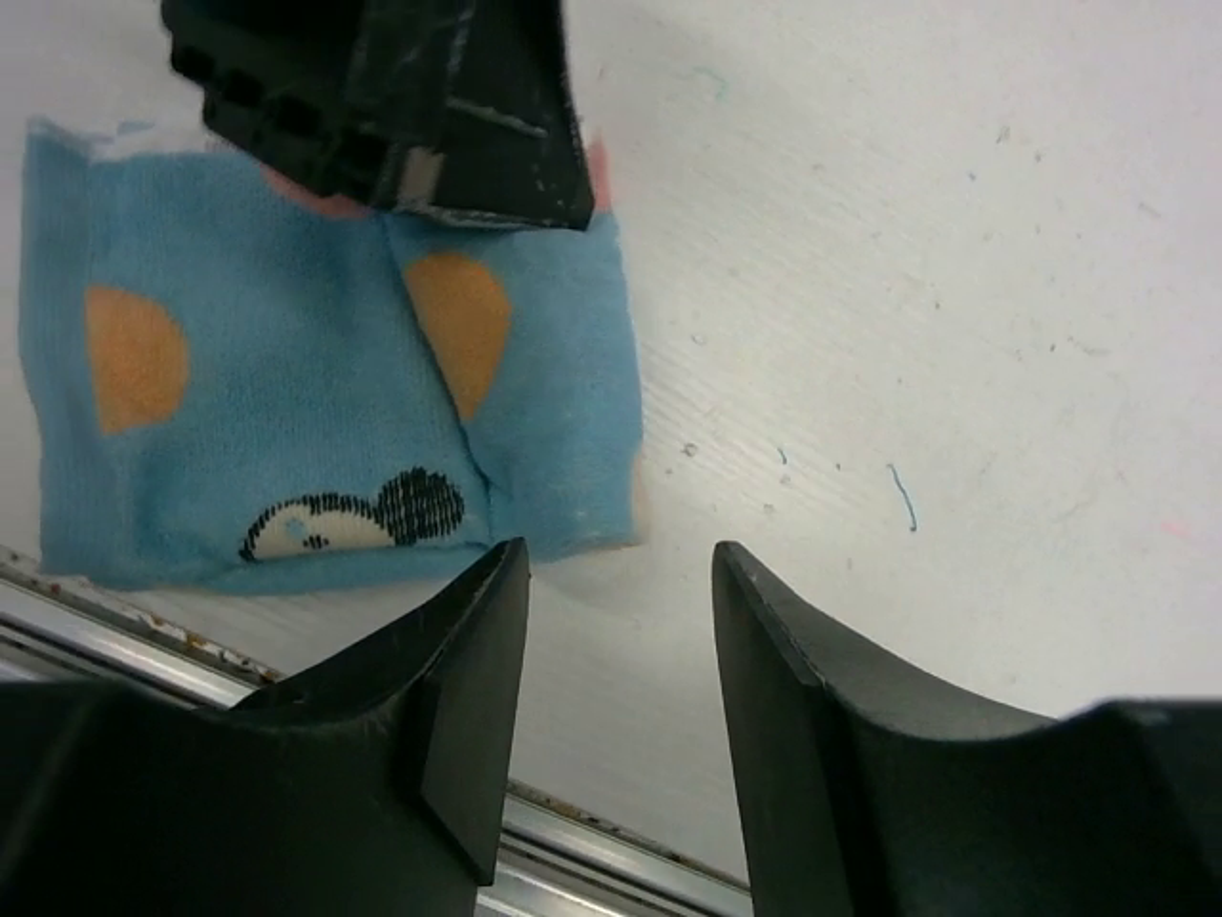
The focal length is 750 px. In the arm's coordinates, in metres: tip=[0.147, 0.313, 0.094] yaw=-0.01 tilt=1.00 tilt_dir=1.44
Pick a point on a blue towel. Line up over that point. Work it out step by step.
Blue towel: at (291, 400)
Going straight down, the gripper lands at: (573, 559)
Error right in the image: about -0.079 m
Error up in the image: about 0.042 m
Image right, in the arm's axes = (cos(yaw), sin(yaw)) = (cos(-0.01), sin(-0.01)) = (1.000, -0.010)
Image up, in the arm's axes = (-sin(yaw), cos(yaw)) = (0.010, 1.000)
Move = error right * image right + error up * image up = -0.079 * (1.000, -0.010) + 0.042 * (0.010, 1.000) = (-0.079, 0.043) m
Goal = tip + move = (0.147, 0.313) + (-0.079, 0.043) = (0.068, 0.356) m
Length of the move = sqrt((-0.079)^2 + 0.043^2) = 0.090 m
Lined up before moving (within 0.02 m)? 0.090 >= 0.02, so no
